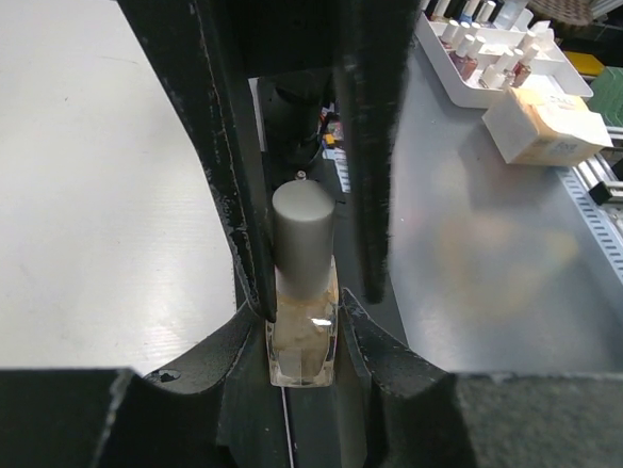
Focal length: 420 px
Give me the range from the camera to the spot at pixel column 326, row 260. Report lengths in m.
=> around 0.108 m
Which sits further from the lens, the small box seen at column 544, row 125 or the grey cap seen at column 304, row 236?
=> the small box
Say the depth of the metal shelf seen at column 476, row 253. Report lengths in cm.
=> around 51.1 cm
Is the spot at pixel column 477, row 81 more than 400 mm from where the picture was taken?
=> yes
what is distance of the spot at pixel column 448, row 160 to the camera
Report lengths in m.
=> around 0.596 m
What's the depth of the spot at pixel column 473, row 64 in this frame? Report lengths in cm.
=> around 69.7 cm
